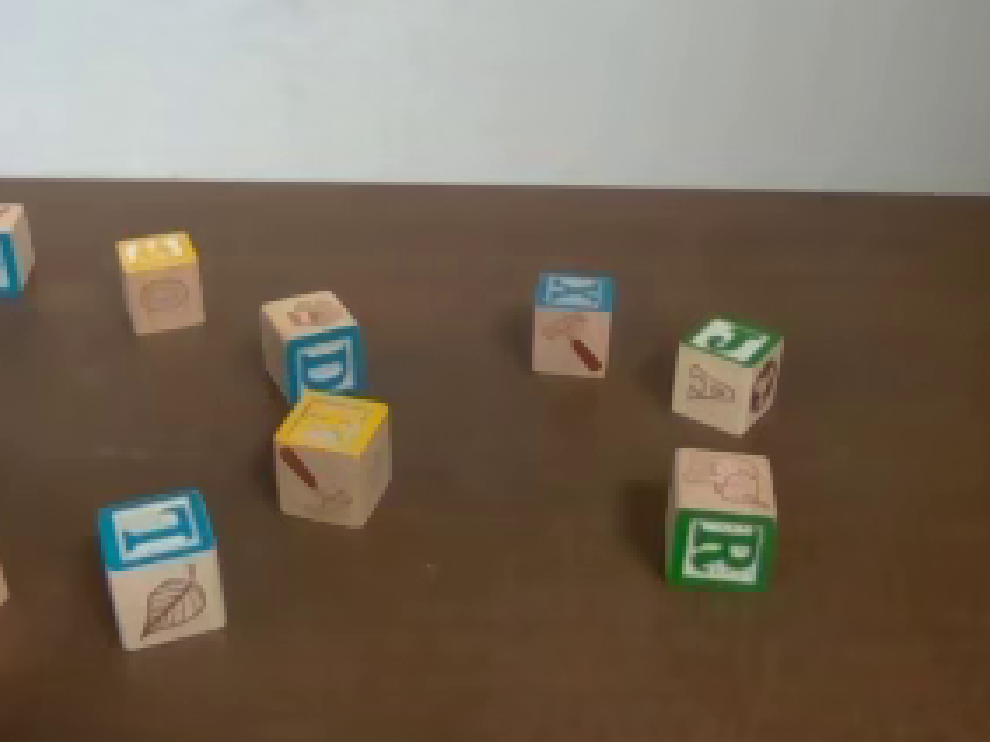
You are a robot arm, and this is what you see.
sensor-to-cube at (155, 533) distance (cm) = 32.4
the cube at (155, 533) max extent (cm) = 4.1
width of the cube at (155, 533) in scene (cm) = 2.8
